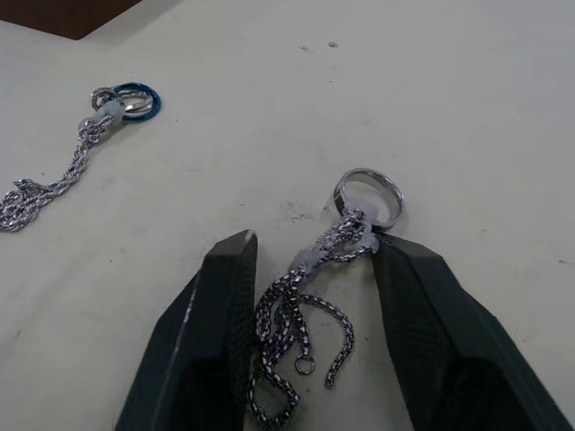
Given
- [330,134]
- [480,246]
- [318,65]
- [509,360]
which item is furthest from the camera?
[318,65]

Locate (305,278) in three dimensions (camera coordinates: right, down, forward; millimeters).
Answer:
(5, 17, 93)

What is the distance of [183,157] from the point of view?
0.120 m

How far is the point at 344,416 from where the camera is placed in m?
0.075

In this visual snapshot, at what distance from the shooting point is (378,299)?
94 millimetres

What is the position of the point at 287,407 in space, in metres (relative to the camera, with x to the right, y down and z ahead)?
(0.000, 0.042, 0.076)

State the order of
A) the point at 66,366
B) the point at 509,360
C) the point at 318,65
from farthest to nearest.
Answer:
the point at 318,65 → the point at 66,366 → the point at 509,360

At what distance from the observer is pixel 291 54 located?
0.158 meters

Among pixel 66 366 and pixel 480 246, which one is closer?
pixel 66 366

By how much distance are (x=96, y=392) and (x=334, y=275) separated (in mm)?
64

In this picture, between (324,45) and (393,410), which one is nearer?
(393,410)

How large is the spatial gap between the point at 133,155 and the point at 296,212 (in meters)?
0.061

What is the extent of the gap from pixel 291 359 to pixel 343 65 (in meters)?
0.124

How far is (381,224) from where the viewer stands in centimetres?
10.3

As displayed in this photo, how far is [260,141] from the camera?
0.126 metres

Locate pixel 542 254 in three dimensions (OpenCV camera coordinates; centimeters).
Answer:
(7.3, 1.1, 10.1)

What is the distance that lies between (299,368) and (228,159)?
0.232ft

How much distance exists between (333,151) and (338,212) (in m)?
0.026

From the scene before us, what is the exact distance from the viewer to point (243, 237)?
9.2 centimetres

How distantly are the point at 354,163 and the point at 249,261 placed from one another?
5.5cm

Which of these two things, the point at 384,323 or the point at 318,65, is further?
the point at 318,65

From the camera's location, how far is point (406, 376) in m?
0.075

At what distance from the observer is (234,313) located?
0.222 ft
